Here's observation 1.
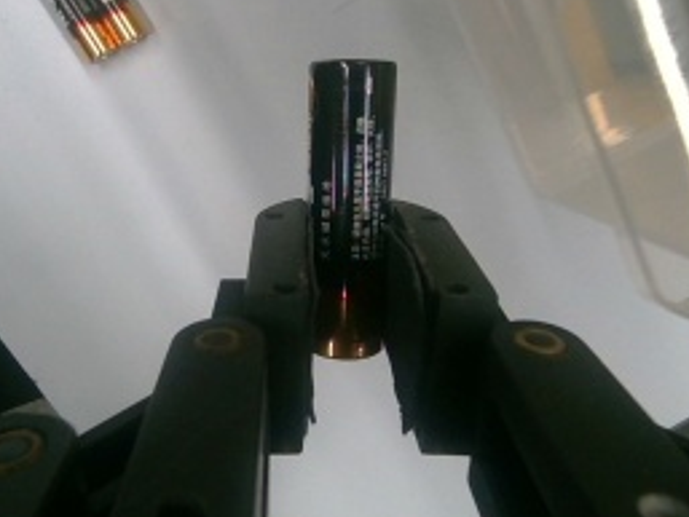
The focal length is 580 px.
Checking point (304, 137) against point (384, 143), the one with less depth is point (384, 143).
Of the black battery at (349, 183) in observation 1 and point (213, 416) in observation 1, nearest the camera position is point (213, 416) in observation 1.
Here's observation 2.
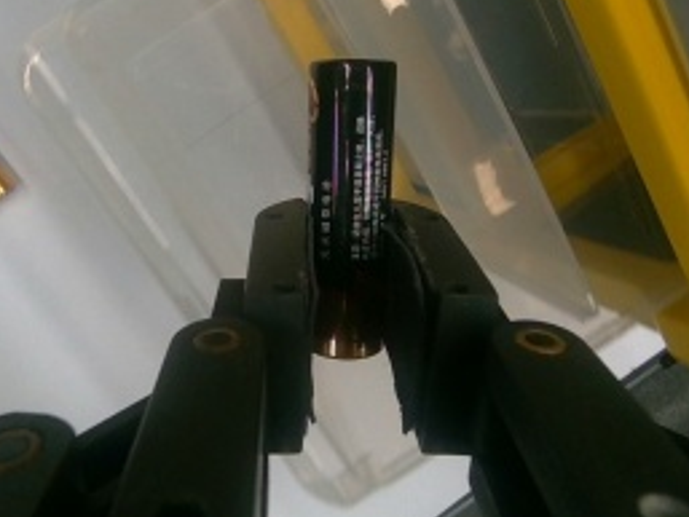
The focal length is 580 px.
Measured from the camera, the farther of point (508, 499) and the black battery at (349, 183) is the black battery at (349, 183).
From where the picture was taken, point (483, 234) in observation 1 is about 29.2 cm away.
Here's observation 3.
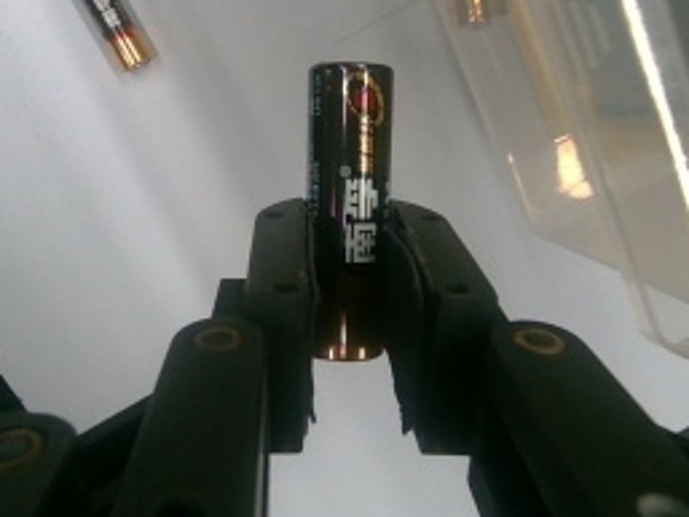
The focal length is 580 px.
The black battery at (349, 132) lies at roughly 10.0 cm from the camera.
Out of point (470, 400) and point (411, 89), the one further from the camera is point (411, 89).
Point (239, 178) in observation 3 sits 26.8 cm from the camera.
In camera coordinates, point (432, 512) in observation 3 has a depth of 33.1 cm.
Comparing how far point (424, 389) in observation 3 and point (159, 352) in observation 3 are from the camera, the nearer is point (424, 389) in observation 3.
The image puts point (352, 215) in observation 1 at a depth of 10.1 cm.
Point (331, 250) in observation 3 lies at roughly 10.7 cm from the camera.
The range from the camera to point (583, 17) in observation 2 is 11.4 cm.
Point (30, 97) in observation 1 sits 24.0 cm from the camera.
